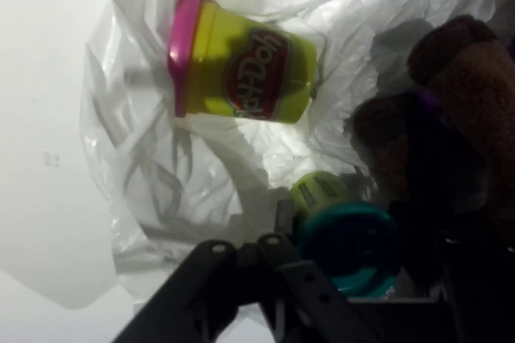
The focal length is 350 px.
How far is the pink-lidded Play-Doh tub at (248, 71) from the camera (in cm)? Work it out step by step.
Real size: about 5.8 cm
Edge pixels: (167, 57), (316, 65)
Size in the image = sqrt((316 - 167)^2 + (65 - 57)^2) = 149 px
Depth = focal length * real size / size in the image = 350 * 5.8 / 149 = 13.6 cm
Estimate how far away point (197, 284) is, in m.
0.099
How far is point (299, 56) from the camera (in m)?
0.137
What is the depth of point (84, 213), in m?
0.219
